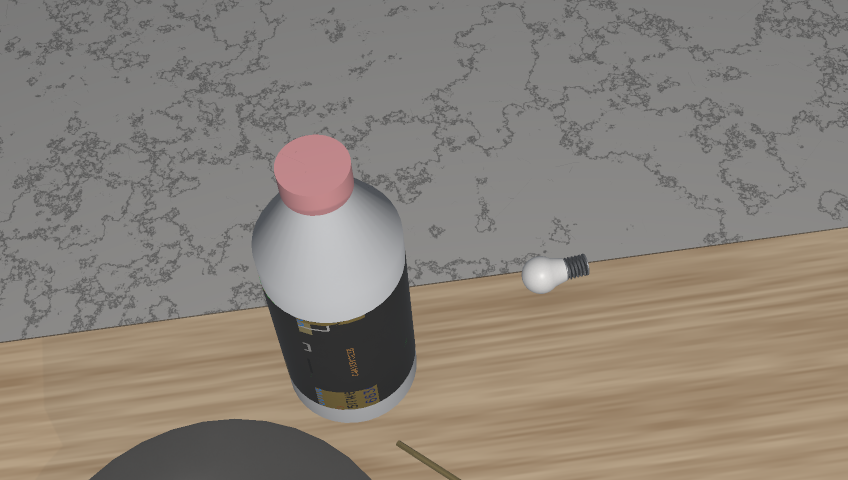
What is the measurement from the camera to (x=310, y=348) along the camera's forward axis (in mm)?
513

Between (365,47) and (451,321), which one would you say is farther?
(365,47)

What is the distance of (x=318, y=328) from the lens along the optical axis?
49.5 centimetres

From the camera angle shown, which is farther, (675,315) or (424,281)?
(424,281)

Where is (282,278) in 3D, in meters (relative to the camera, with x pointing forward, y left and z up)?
(0.477, 0.058, -0.016)

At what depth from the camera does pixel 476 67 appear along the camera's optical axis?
1589 millimetres

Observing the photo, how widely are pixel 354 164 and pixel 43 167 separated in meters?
0.408

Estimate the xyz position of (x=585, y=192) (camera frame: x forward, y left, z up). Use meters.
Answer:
(1.466, -0.203, 0.060)

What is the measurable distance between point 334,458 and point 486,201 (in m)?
0.938

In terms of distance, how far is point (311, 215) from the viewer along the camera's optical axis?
455 millimetres

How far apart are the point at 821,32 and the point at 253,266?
833mm

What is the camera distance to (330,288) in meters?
0.474

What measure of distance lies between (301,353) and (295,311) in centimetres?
4.0

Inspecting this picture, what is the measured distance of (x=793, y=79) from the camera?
155.3cm

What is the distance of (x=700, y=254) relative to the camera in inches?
24.31

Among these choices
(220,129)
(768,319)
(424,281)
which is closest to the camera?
(768,319)

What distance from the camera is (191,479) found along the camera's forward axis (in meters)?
0.550
